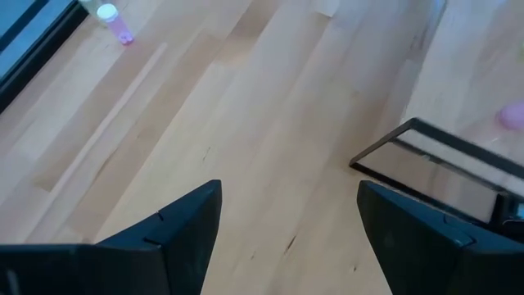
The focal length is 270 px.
Straight-line range from the fingertips to the pink bottle at (108,13): 430 mm.
